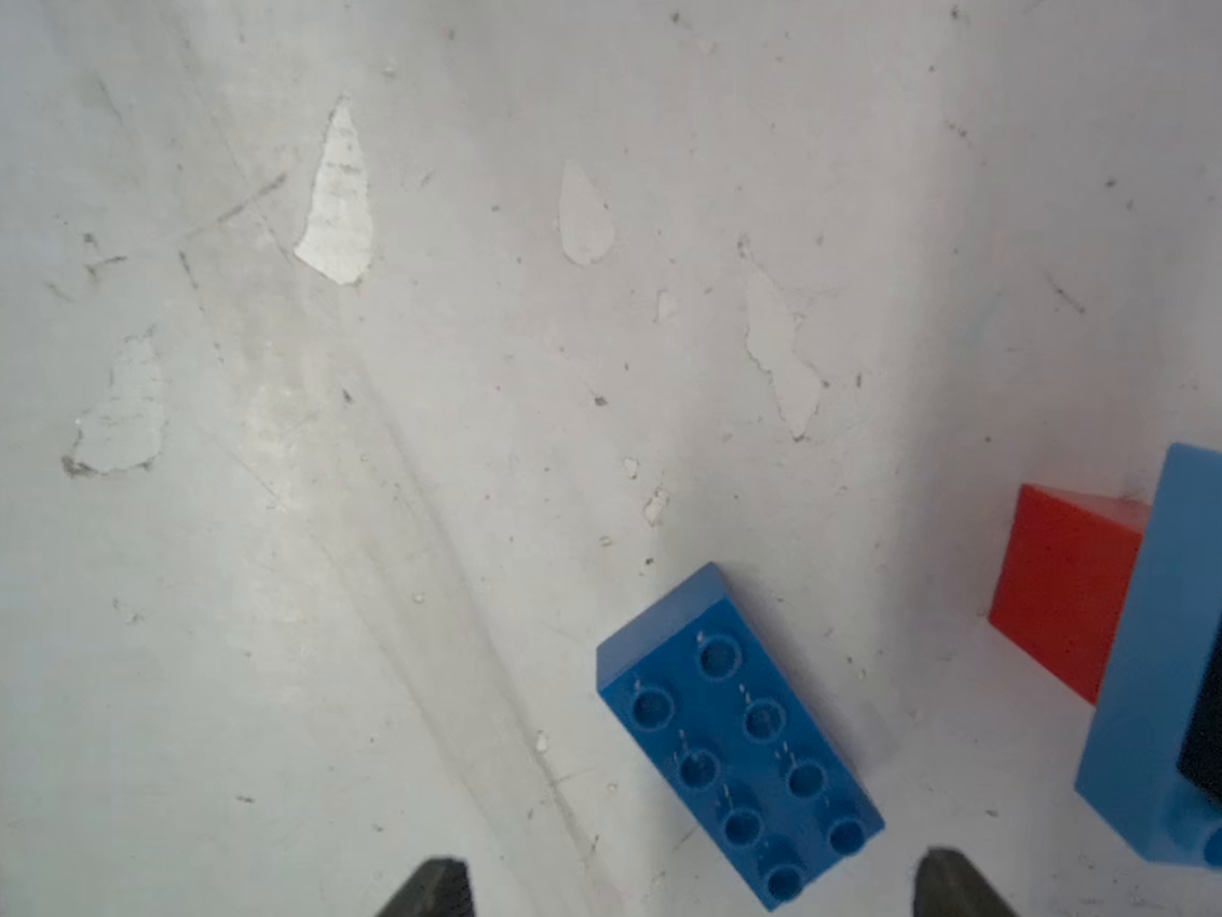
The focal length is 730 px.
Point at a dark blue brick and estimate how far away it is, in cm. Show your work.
Location: (740, 736)
Edge pixels: (672, 790), (797, 697)
Apparent size = √((797 − 672)² + (790 − 697)²) = 156 px
True size ≈ 3.1 cm
Depth = focal length × true size / apparent size = 730 × 3.1 / 156 = 14.5 cm
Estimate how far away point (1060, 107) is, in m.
0.151
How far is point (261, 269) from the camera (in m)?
0.140
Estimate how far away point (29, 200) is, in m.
0.134
